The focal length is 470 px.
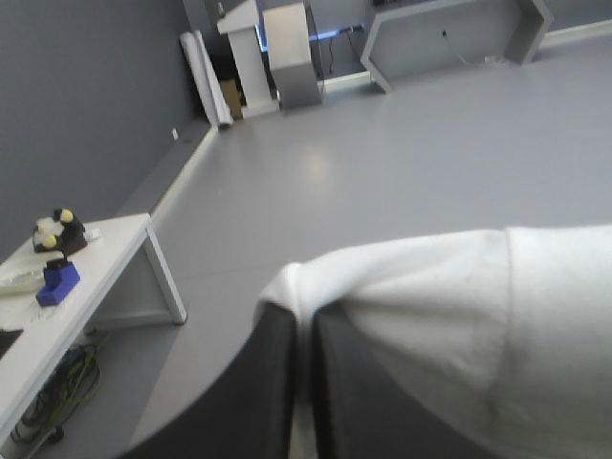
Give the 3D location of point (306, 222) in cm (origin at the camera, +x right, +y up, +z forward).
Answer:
(3.0, -10.9, 314.6)

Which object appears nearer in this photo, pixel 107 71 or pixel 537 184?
pixel 537 184

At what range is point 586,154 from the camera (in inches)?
114.19

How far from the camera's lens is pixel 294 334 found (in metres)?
0.099

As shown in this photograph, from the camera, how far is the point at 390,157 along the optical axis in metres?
3.676

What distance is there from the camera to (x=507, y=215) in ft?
8.344

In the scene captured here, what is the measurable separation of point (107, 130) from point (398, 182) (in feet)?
7.735

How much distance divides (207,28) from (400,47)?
2.306m

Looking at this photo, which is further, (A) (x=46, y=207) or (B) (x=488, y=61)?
(B) (x=488, y=61)

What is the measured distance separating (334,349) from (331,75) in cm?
586.3

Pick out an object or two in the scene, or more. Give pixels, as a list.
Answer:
- T-shirt (449, 316)

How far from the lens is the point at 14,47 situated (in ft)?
9.268

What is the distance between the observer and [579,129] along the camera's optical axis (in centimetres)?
323.3

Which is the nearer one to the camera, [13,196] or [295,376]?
[295,376]

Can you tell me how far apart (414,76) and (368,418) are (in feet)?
18.767

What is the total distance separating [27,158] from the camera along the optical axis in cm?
288.3

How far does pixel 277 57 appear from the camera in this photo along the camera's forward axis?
17.419ft

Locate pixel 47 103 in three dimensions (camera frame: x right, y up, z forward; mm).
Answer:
(-1653, 665, 3101)
